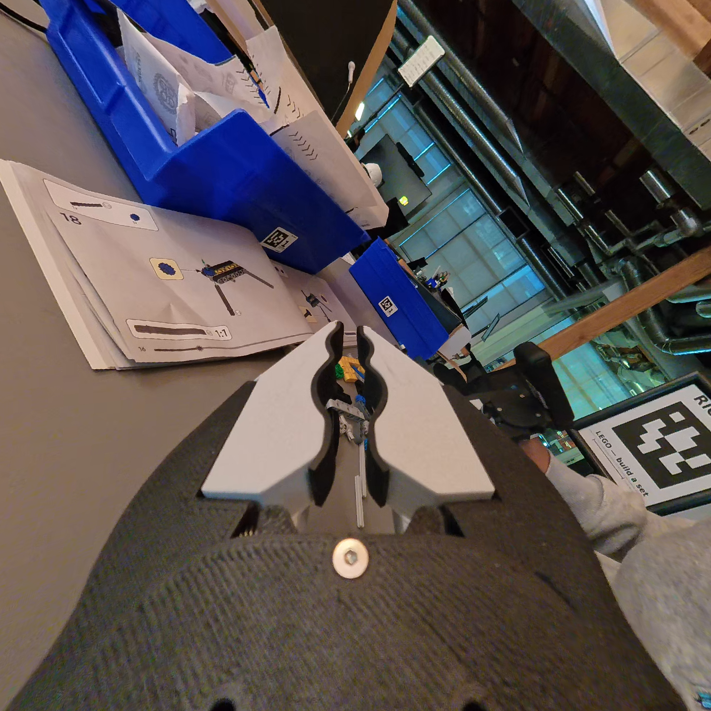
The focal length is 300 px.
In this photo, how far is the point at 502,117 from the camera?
161.26 inches

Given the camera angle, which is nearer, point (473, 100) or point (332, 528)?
point (332, 528)

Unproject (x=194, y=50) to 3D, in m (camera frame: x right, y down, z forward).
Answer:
(-0.165, -0.312, 0.305)

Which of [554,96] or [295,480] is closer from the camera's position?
[295,480]

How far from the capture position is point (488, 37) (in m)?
3.838

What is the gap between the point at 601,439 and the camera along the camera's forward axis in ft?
2.522

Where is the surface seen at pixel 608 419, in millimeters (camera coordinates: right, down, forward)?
(655, 165, 772)

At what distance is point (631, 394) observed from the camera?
4.688 metres

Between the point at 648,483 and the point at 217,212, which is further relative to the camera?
the point at 648,483

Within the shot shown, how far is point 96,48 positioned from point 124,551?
0.312 metres

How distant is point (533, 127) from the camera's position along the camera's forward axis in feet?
13.488

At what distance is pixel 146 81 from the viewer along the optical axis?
7.98 inches

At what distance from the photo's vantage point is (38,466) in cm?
9.8

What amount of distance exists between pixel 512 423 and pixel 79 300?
15.78 inches

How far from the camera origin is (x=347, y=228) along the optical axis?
0.378 metres

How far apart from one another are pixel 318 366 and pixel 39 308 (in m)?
0.125

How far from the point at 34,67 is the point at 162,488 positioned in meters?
0.334
